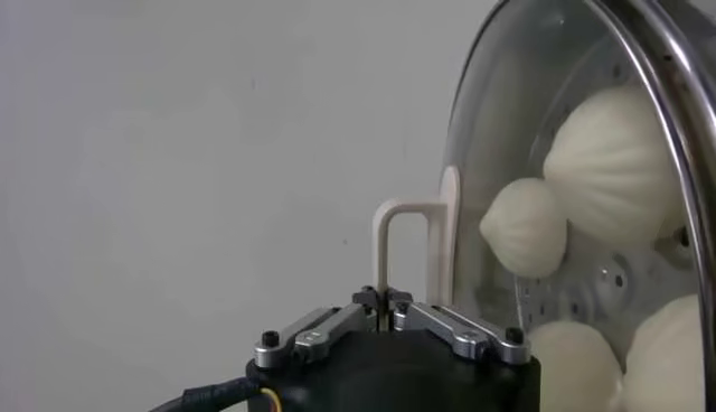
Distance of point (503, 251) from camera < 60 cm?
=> yep
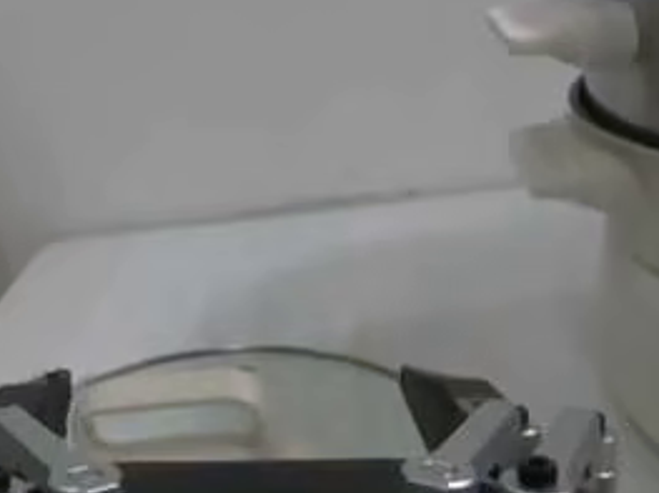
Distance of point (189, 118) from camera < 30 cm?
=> nope
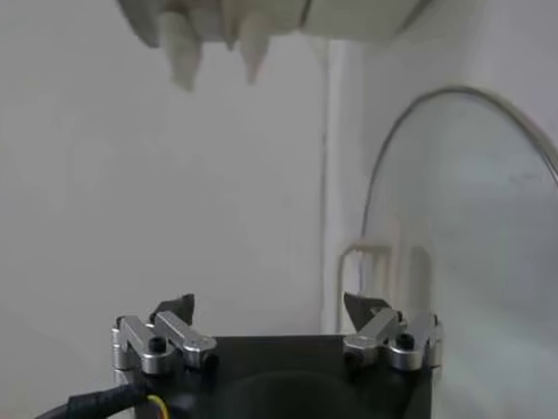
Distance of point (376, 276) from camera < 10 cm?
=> nope
